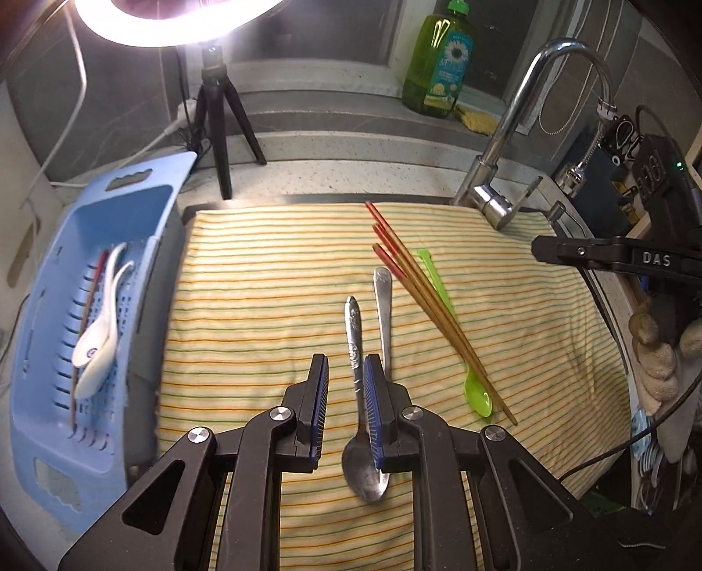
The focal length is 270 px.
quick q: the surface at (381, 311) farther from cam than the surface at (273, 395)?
yep
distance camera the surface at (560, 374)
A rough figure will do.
0.22 meters
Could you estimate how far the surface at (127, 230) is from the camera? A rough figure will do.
0.24 meters
